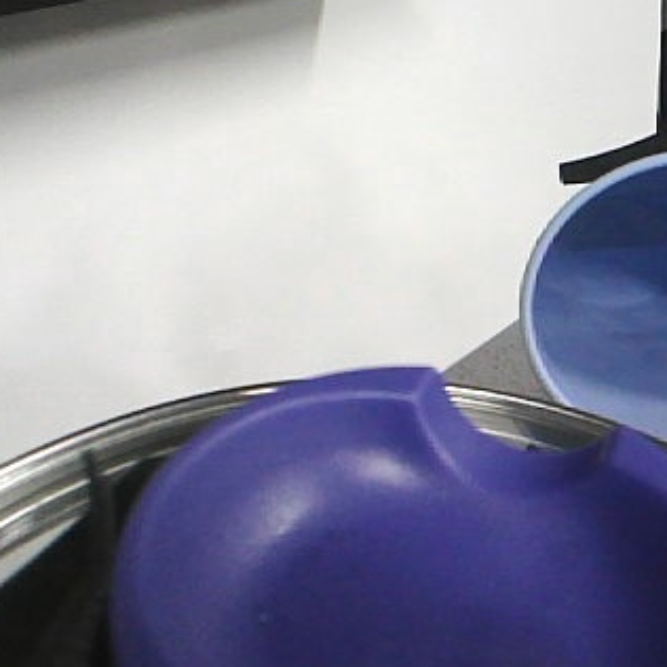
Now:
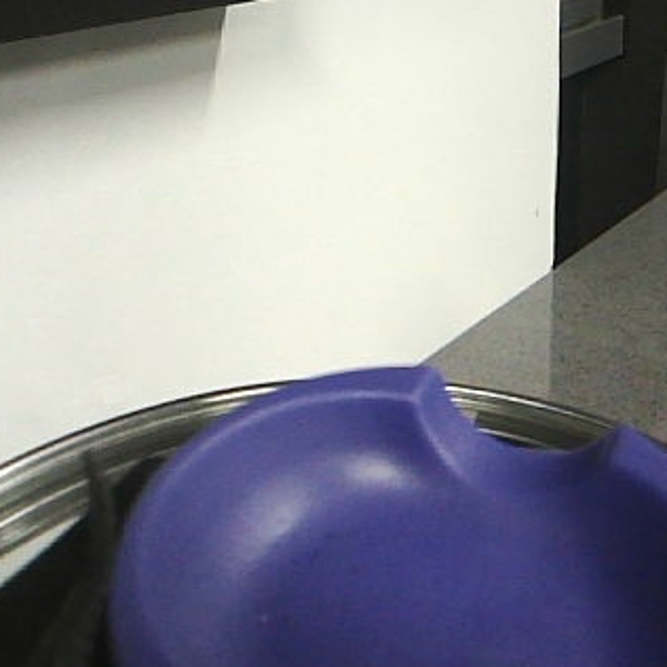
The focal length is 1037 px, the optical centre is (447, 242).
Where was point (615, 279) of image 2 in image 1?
out of view
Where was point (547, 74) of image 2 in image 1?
[649, 27]
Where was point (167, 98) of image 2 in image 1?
[273, 51]
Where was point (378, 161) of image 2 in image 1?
[479, 115]
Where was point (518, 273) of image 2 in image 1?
hidden
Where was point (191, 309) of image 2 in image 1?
[295, 262]
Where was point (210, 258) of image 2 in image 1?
[313, 212]
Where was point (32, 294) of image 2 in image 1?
[146, 246]
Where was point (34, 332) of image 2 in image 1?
[148, 283]
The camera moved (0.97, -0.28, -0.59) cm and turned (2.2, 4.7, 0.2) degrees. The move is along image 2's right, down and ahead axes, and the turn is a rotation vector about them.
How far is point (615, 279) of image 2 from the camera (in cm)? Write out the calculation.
Match in image 1: out of view, so can't triangulate
Depth: about 91.6 cm
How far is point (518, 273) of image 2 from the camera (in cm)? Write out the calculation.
Match in image 1: hidden, so can't triangulate
Depth: about 89.0 cm
